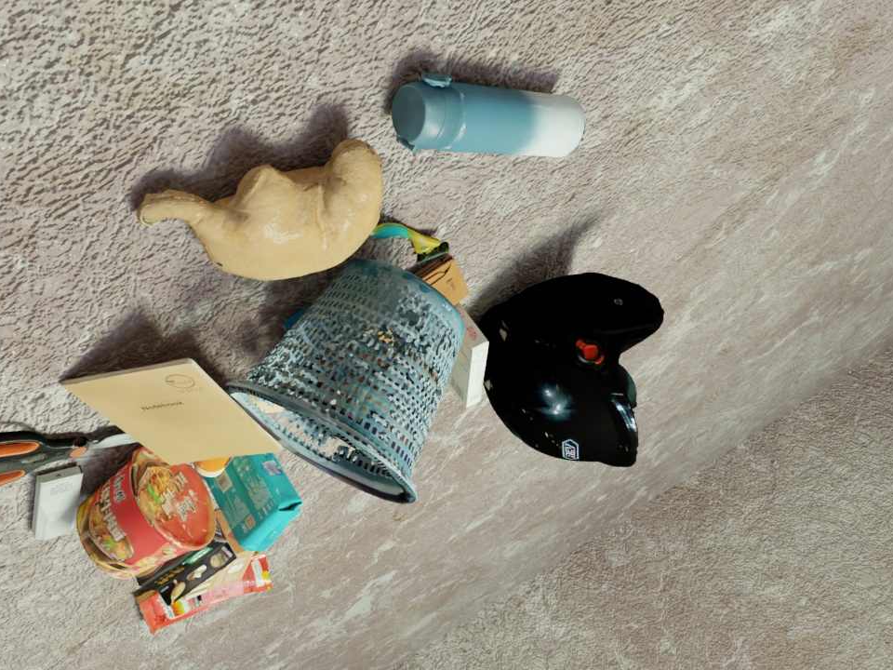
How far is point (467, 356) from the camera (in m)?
1.130
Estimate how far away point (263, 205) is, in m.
0.721
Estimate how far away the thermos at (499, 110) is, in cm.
81.8
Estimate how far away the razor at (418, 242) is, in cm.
92.5
